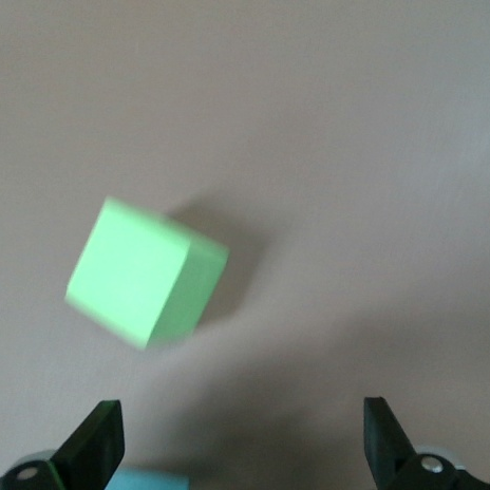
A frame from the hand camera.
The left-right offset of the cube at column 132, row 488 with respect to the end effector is 9 cm to the left.
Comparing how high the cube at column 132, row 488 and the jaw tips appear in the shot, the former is lower.
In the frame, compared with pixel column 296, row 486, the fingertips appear higher.
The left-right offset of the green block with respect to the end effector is 6 cm to the left.
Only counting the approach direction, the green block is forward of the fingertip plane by 6 cm.
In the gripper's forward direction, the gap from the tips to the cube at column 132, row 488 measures 11 cm.
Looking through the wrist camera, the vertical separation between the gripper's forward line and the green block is 4 cm up.
